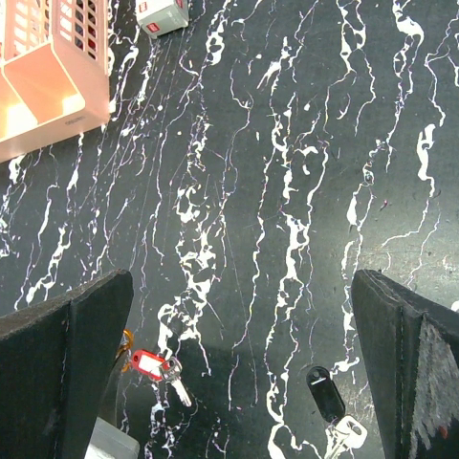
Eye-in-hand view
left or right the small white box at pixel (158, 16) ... Left.
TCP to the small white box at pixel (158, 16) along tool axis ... 16.1 inches.
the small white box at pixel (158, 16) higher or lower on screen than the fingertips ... Higher.
